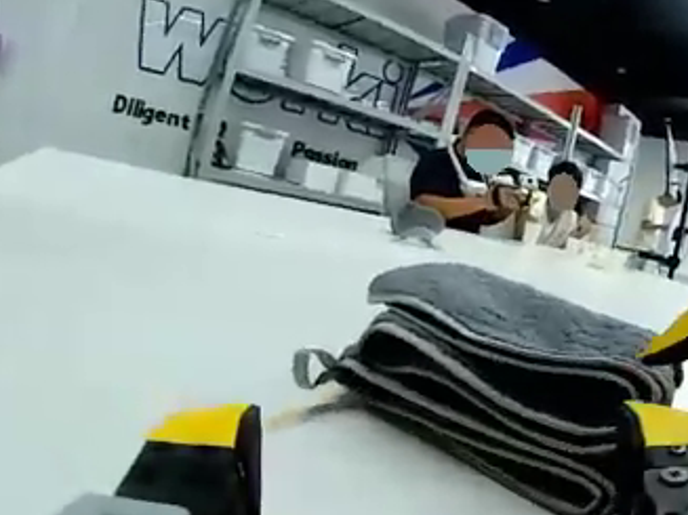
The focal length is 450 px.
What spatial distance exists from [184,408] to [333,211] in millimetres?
1095

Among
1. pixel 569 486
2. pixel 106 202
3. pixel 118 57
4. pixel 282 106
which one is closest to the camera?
pixel 569 486

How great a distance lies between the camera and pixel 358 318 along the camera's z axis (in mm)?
403

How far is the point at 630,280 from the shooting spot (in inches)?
48.40

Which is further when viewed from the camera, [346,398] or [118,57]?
[118,57]

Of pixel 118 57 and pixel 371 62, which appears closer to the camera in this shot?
pixel 118 57

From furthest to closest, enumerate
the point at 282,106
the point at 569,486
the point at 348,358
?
1. the point at 282,106
2. the point at 348,358
3. the point at 569,486

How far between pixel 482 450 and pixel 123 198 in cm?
64.2

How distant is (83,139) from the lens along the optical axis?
2.29 meters

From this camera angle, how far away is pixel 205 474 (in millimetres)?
81

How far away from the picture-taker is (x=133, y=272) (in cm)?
36.1

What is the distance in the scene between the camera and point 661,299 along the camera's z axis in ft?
2.95

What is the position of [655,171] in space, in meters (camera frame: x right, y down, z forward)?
(3.910, -1.039, 4.544)

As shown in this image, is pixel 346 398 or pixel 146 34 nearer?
pixel 346 398

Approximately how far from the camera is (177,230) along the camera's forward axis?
1.826 ft

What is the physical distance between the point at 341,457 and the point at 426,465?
0.133 ft

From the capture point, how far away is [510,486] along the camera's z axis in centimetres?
18.0

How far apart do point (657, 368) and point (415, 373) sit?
4.67 inches

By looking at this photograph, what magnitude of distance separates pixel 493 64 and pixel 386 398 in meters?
3.25

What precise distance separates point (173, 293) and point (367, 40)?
2.96 meters

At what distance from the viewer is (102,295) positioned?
294 mm

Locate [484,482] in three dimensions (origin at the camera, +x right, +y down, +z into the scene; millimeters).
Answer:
(60, 110, 186)

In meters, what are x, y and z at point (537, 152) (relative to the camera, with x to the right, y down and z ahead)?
(1.643, -0.897, 3.469)
